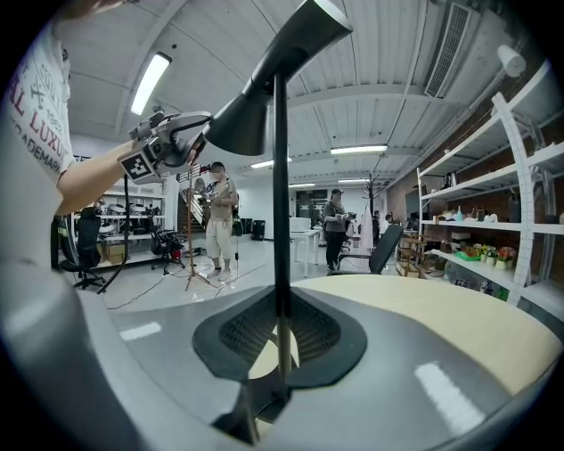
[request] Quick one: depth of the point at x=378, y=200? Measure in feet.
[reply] 15.4
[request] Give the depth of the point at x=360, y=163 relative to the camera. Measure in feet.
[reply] 12.5
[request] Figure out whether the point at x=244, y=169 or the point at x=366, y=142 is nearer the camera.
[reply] point at x=366, y=142
